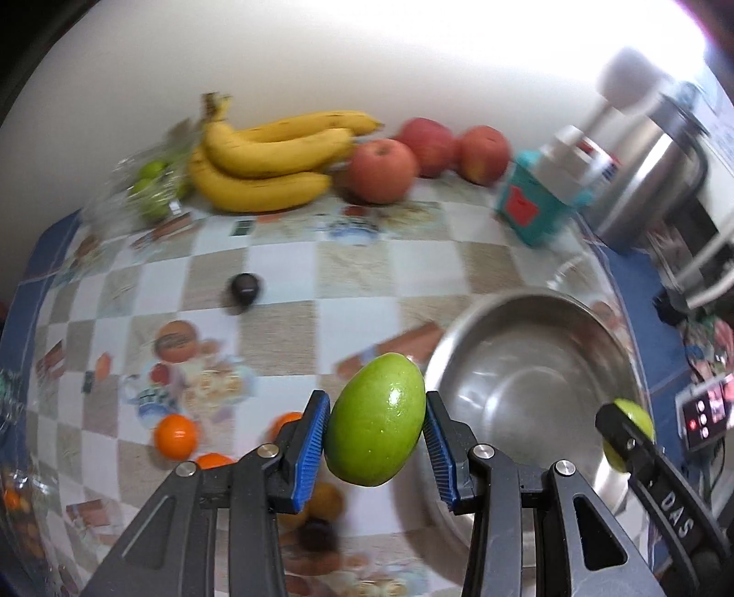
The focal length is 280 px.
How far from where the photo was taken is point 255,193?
9.76 inches

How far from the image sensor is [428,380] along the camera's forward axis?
0.582ft

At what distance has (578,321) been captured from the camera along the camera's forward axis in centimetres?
21.5

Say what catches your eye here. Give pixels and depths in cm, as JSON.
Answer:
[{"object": "steel bowl", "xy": [528, 368], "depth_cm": 21.8}, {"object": "green fruit", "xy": [375, 420], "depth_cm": 9.2}, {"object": "small dark fruit", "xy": [246, 290], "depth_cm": 20.7}, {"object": "teal box", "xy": [535, 206], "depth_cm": 24.0}, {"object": "table", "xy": [285, 257], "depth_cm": 24.4}]

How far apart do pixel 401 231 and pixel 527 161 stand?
15.5 cm

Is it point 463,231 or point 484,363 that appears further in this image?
point 463,231

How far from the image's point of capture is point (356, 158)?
245 millimetres

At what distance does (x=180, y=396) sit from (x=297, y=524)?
13.7 cm

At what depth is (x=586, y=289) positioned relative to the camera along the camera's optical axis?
262 millimetres

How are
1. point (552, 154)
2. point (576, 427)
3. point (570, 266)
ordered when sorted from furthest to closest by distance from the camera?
point (570, 266) > point (576, 427) > point (552, 154)

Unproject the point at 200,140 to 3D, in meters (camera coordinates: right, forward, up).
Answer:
(-0.195, 0.227, 0.209)

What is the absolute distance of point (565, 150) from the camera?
15.6 centimetres

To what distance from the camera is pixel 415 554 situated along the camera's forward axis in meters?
0.15

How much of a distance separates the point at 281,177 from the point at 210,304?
0.14 m

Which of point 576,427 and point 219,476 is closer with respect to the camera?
point 219,476

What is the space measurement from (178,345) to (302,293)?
0.402ft

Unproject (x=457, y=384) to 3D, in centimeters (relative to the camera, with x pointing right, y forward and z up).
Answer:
(6.5, 20.3, -4.6)

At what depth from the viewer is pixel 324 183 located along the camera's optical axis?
0.26 metres
